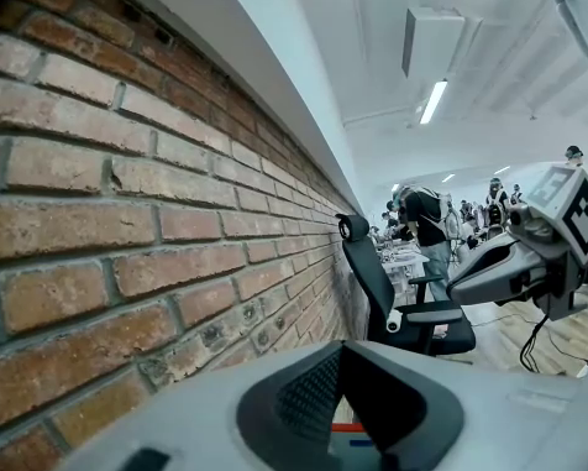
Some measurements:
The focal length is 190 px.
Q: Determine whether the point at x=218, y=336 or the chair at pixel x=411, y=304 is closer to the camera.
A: The point at x=218, y=336
